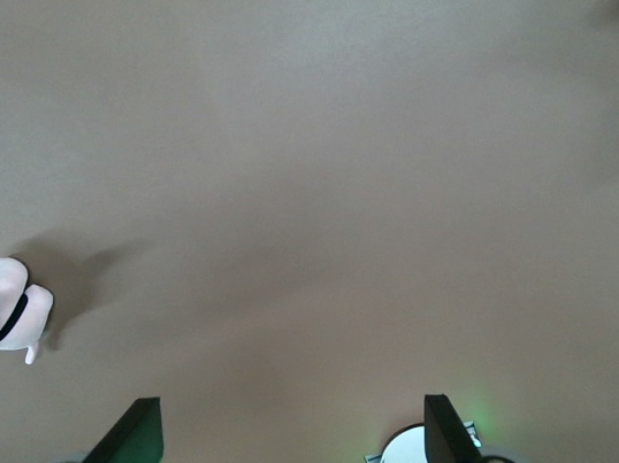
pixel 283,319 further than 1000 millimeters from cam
No.
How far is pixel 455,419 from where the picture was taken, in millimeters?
126 millimeters.
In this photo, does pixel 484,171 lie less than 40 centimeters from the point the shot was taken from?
No.
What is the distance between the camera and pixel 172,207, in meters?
0.593 meters.
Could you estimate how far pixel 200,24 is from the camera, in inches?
20.9 inches.
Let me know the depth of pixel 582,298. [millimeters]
646 millimeters.
